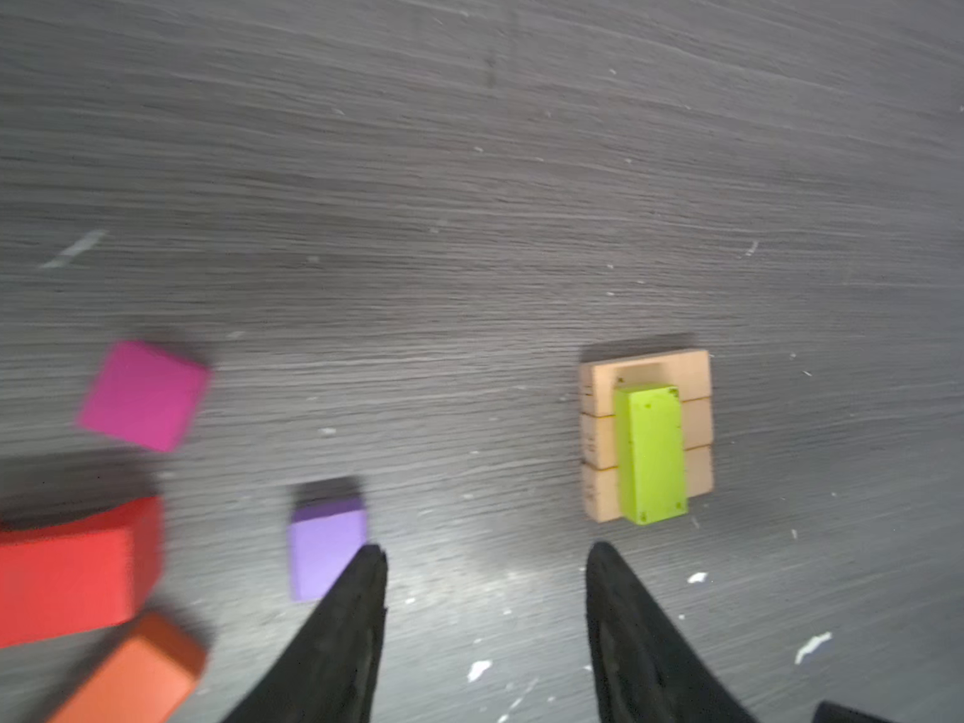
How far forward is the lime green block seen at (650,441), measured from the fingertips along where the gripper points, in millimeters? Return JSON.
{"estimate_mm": 99}

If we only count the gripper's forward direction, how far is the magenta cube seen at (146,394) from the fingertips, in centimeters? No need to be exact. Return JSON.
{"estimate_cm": 7}

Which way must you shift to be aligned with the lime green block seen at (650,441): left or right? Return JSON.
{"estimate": "right"}

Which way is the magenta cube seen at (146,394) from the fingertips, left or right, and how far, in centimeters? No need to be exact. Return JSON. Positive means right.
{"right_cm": -12}

